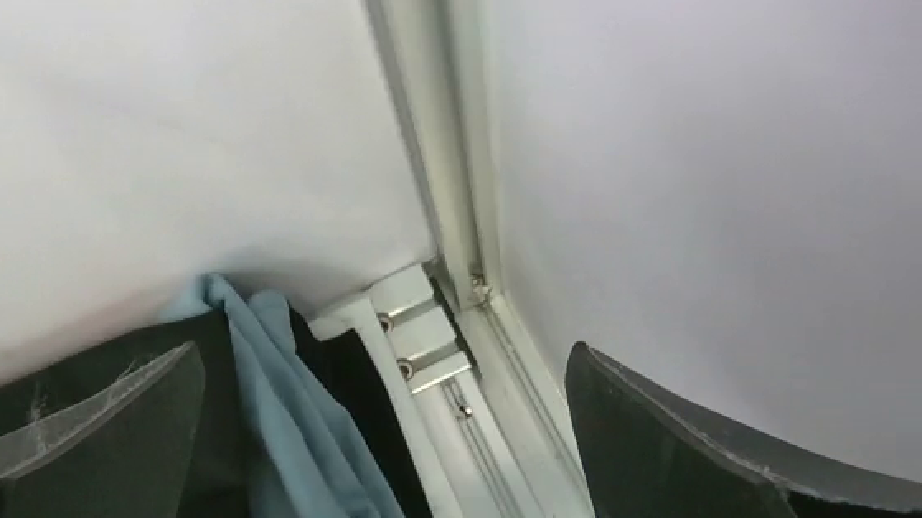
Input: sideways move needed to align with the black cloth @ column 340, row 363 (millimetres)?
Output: 23 left
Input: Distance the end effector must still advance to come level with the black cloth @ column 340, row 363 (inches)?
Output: 3.8
